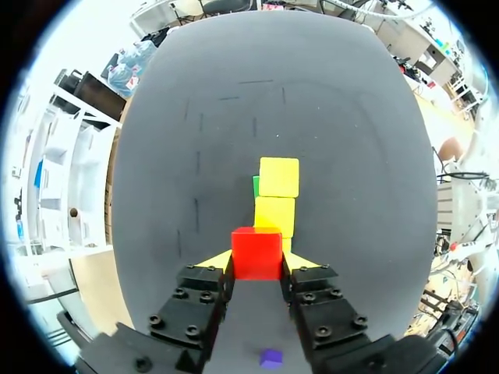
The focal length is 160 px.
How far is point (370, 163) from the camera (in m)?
0.203
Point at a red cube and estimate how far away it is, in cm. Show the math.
Pixel: (257, 253)
Opposite edges: (231, 253), (282, 253)
Size in pixels = 282 - 231 = 51 px
Actual size: about 3.2 cm
Distance = focal length * actual size / size in pixels = 160 * 3.2 / 51 = 10.0 cm
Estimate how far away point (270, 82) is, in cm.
23.1
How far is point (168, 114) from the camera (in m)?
0.243
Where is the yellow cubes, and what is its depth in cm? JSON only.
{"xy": [277, 176], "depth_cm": 12.5}
